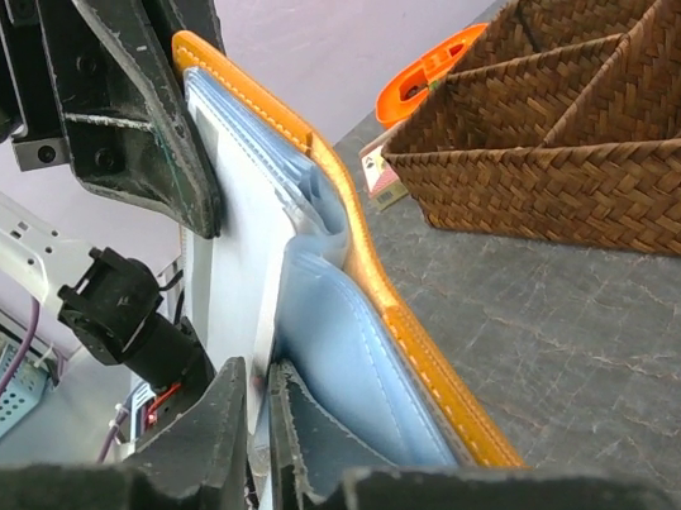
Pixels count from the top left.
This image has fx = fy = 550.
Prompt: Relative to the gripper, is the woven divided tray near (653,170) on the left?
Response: no

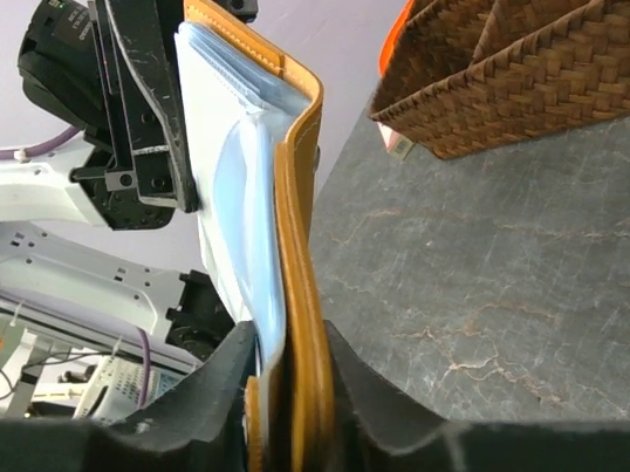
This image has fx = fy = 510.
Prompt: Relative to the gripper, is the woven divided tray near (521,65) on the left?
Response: no

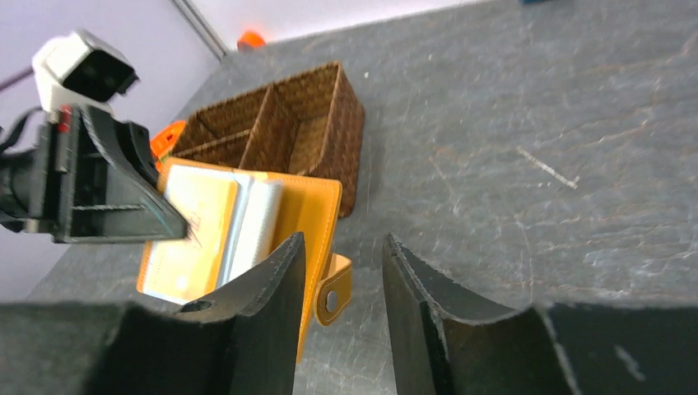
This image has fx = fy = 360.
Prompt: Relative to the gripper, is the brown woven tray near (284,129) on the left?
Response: yes

